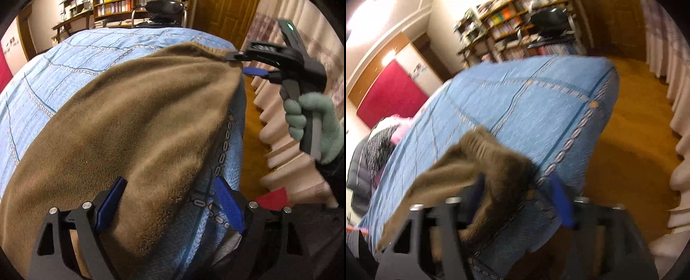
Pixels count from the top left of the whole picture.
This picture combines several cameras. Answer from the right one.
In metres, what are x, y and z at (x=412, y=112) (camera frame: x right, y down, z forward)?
(-2.638, -0.734, 2.549)

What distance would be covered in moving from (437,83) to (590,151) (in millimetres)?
4158

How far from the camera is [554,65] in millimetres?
228

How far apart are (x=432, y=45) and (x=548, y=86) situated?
6.144 meters

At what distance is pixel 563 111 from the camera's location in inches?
6.44

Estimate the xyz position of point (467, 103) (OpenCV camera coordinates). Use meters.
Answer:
(-0.157, -0.120, 0.394)

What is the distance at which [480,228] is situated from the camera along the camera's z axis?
0.120m

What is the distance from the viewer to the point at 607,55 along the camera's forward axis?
112.7 centimetres

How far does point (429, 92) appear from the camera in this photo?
2.930 meters

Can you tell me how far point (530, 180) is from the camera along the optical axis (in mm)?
140

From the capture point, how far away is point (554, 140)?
15.0 centimetres

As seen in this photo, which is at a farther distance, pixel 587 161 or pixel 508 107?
pixel 508 107

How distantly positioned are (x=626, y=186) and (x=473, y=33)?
3391mm

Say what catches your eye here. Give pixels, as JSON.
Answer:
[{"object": "pants", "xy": [483, 155]}]

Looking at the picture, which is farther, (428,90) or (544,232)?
(428,90)

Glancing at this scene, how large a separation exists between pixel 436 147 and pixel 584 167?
1.235 ft

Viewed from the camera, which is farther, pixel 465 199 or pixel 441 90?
pixel 441 90

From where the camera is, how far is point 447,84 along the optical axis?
0.691 meters
